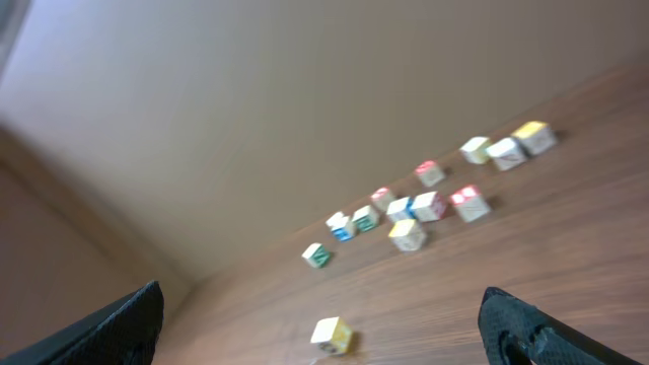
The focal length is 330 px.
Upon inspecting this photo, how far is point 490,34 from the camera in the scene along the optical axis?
1.625 feet

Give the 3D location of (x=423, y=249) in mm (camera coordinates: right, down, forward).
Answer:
(134, 90, 432)

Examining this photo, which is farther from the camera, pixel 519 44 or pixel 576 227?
pixel 519 44

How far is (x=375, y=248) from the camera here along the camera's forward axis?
20.11 inches

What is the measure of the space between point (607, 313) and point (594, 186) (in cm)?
14.8

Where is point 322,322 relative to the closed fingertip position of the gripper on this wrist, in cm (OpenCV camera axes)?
(0.2, 13.8, 30.7)

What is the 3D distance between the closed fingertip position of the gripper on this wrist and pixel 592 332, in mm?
247

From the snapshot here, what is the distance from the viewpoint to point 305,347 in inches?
17.08

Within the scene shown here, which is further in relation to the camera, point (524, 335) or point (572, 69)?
point (572, 69)

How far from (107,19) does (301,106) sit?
1.437ft

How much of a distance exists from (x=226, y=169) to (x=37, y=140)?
0.626 meters

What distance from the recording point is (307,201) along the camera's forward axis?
2.529ft

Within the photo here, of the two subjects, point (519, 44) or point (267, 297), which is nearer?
point (519, 44)

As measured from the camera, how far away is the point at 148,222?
1.001 meters

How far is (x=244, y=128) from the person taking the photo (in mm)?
714

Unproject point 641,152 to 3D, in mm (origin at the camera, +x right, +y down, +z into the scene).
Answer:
(315, -29, 321)

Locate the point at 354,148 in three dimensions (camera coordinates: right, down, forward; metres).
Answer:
(0.067, -0.067, 0.665)

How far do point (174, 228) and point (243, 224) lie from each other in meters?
0.251

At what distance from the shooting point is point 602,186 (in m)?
0.322

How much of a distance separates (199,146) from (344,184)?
0.357 metres

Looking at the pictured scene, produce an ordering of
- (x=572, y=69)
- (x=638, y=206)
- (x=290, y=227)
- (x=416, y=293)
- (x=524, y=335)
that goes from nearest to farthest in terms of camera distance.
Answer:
1. (x=524, y=335)
2. (x=638, y=206)
3. (x=416, y=293)
4. (x=572, y=69)
5. (x=290, y=227)

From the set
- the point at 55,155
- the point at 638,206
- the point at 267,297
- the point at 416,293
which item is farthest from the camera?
the point at 55,155

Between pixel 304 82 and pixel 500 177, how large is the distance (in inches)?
14.70

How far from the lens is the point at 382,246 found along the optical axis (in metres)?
0.503

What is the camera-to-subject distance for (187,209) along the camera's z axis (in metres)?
0.913

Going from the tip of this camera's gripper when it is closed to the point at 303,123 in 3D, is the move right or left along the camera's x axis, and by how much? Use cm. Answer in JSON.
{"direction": "left", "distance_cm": 3.5}

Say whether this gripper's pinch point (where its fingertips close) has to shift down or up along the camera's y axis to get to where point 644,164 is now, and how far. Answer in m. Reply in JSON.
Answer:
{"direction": "up", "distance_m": 0.051}
